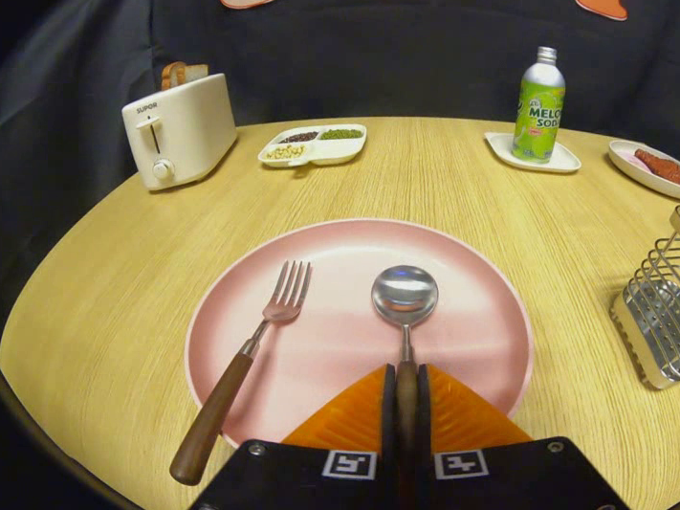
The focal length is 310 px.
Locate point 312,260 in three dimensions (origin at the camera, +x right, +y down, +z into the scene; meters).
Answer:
(-0.022, 0.005, 0.240)

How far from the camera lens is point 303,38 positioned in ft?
1.807

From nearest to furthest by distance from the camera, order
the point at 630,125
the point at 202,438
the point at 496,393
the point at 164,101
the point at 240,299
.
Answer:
the point at 202,438
the point at 496,393
the point at 240,299
the point at 164,101
the point at 630,125

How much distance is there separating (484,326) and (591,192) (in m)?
0.284

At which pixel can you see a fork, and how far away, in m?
(245, 364), 0.154 m

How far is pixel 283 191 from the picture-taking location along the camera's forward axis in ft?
1.169

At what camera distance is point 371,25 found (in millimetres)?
490

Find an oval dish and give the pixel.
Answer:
(632,162)

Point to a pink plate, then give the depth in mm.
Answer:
(457, 266), 207 mm

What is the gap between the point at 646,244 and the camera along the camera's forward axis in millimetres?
200

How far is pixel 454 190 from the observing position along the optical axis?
1.038 feet

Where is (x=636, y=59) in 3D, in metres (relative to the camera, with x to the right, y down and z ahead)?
(0.646, -0.530, 0.319)

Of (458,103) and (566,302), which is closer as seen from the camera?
(566,302)

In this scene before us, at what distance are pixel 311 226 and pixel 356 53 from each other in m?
0.568

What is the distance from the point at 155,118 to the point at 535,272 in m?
0.472

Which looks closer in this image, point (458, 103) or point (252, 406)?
point (252, 406)

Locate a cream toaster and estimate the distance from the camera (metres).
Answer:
(179,131), 0.351 metres

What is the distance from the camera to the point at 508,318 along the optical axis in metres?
0.162

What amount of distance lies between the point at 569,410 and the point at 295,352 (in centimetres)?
16.5

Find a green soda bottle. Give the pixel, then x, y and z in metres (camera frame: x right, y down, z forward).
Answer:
[540,106], at (0.240, -0.215, 0.290)

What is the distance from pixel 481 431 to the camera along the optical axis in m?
0.079

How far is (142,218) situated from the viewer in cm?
35.8

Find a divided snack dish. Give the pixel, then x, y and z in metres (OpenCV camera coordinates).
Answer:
[312, 144], at (-0.045, -0.178, 0.424)
